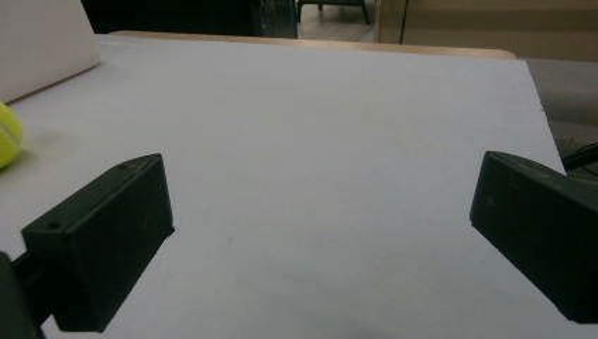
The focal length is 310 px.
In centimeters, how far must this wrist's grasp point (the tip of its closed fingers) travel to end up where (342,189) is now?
8.8

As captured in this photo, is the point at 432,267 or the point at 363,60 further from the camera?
the point at 363,60

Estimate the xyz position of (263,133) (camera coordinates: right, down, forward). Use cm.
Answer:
(-3.0, -3.1, 26.4)

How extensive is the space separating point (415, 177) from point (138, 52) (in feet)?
1.589

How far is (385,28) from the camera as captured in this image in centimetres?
155.9

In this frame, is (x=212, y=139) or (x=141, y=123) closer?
(x=212, y=139)

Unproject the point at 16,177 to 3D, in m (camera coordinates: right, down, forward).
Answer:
(-0.224, 0.006, 0.242)

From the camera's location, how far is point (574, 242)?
6.2cm

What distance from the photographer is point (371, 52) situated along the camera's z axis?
40.1 centimetres

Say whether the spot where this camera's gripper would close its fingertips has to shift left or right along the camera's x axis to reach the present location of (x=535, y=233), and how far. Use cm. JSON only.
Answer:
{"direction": "right", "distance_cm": 4.6}

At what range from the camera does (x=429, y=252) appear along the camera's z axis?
155 mm

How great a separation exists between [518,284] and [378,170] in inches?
3.93

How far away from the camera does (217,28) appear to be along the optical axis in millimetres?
1508

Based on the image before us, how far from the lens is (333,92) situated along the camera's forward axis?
31.6cm

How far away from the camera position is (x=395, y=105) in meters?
0.283

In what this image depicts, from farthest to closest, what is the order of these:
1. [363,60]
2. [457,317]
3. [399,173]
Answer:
1. [363,60]
2. [399,173]
3. [457,317]

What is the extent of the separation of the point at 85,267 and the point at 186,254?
11.5 centimetres

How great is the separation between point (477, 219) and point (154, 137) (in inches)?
10.30

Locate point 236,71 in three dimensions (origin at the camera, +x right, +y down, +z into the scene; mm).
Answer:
(-79, -124, 389)

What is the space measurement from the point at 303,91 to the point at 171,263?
22.0 centimetres

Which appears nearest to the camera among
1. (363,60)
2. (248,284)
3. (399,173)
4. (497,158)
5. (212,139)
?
(497,158)

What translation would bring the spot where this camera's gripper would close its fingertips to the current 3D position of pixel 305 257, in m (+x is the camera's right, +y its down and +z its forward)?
(-0.005, 0.040, 0.047)

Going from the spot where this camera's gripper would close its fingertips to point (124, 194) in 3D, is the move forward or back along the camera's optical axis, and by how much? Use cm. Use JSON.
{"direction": "back", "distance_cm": 4.2}

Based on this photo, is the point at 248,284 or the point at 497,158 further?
the point at 248,284

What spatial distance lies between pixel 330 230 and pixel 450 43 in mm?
1665

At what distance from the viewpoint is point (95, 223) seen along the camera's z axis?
61mm

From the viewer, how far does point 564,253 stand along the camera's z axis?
0.210ft
